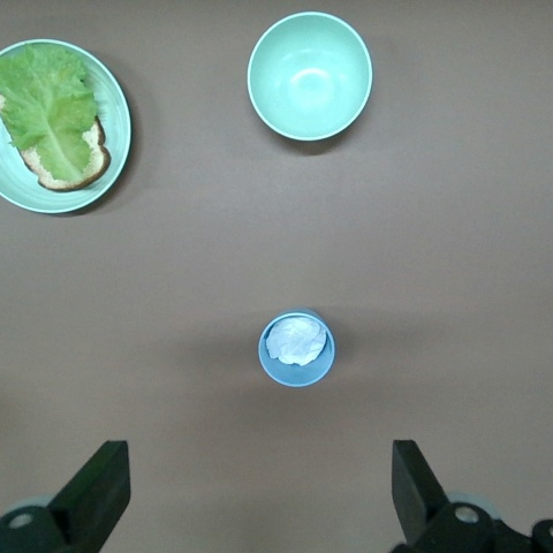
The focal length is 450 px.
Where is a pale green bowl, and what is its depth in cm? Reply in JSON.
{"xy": [311, 62], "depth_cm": 52.2}
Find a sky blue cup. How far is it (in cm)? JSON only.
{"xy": [290, 375], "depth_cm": 52.1}
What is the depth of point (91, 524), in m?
0.122
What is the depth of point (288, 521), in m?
0.592
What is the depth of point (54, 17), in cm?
53.8
